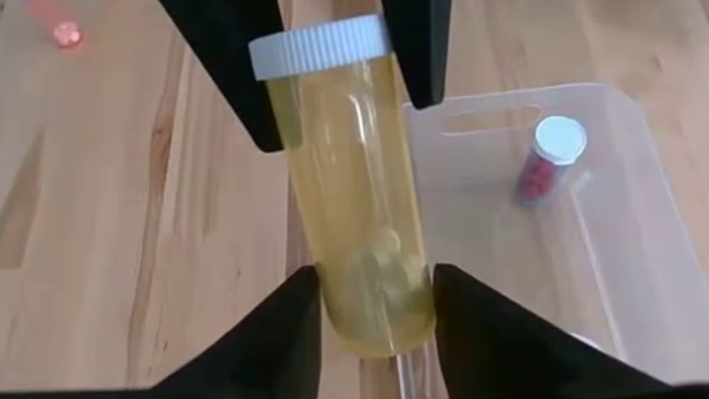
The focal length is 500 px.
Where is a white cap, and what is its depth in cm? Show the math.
Location: (337, 44)
Edges: (251, 61), (386, 34)
Span in the image = √((386 - 251)² + (61 - 34)²) = 138 px
Physical span ≈ 2.4 cm
Depth = focal length · physical span / span in the image = 500 · 2.4 / 138 = 8.7 cm
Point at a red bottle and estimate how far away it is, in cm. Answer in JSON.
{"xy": [561, 135], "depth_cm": 26.7}
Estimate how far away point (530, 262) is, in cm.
30.2
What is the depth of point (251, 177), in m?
0.344
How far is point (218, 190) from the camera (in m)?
0.342
